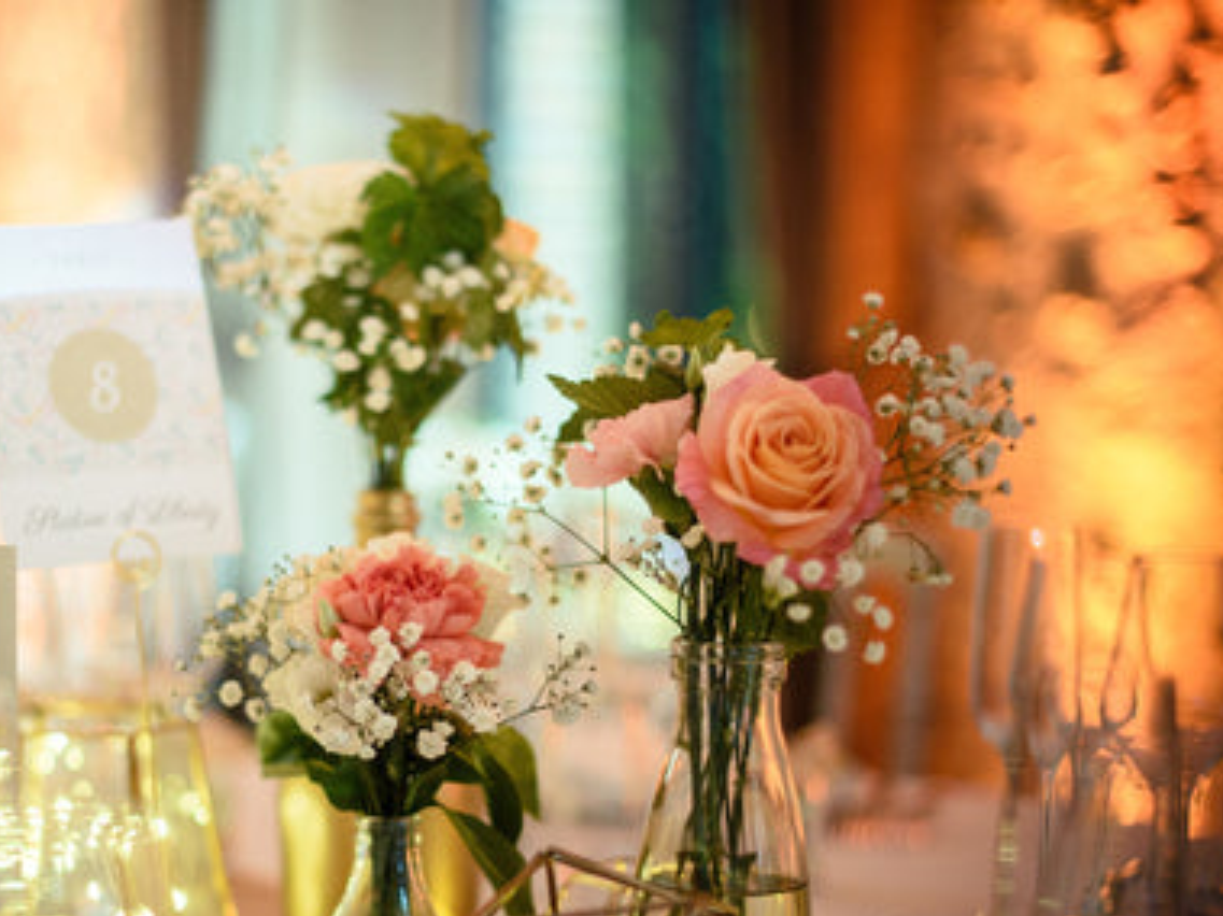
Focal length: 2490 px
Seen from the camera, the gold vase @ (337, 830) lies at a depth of 107 cm.
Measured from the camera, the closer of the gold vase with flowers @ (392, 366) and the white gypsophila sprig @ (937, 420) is the white gypsophila sprig.
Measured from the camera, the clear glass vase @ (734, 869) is 92 cm away.
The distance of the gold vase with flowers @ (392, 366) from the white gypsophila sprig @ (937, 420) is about 27 cm.
